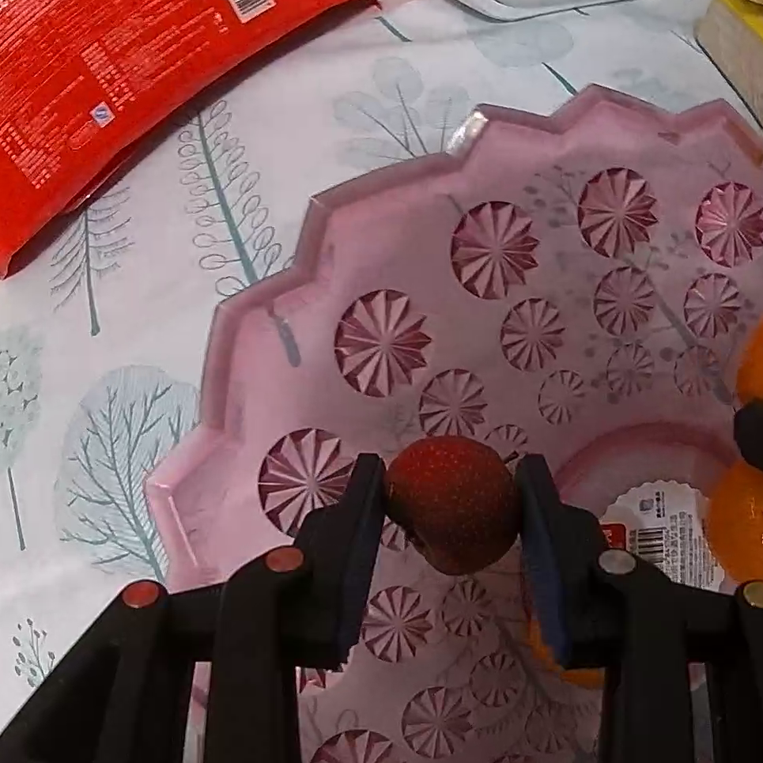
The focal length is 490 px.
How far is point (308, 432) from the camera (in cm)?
12.1
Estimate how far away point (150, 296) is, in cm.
19.5
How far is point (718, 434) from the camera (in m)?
0.156
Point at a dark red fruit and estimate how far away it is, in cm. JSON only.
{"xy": [452, 490], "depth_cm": 10.2}
